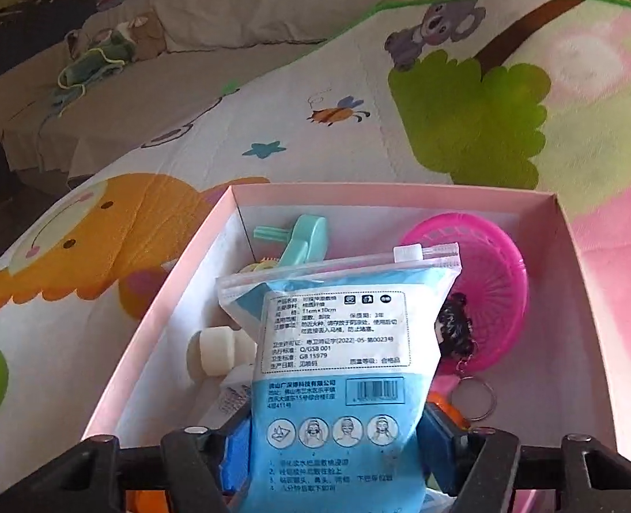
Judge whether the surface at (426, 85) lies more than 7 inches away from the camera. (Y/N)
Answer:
Y
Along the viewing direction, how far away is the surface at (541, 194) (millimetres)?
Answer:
about 205 millimetres
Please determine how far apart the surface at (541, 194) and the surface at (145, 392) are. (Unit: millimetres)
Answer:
about 220 millimetres
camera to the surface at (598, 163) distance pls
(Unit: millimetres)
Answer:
about 247 millimetres
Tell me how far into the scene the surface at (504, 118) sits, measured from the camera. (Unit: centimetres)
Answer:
about 32.4 centimetres
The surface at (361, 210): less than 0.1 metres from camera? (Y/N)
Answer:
N
